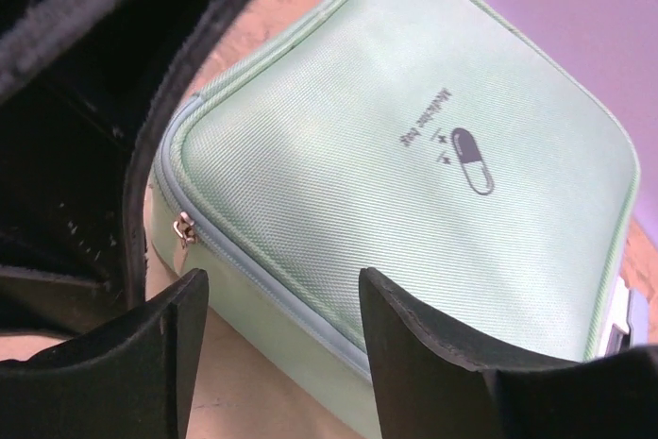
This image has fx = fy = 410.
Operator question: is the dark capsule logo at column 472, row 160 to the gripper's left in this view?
No.

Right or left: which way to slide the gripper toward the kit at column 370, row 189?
To reach the kit at column 370, row 189, the hand has to go right.

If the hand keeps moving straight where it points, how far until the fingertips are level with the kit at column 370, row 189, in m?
Ignoring sideways offset, the kit at column 370, row 189 is ahead of the fingertips along the gripper's axis by 0.056 meters.

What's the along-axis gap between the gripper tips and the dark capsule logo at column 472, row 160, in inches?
To be level with the dark capsule logo at column 472, row 160, the gripper must still advance 3.5 inches.

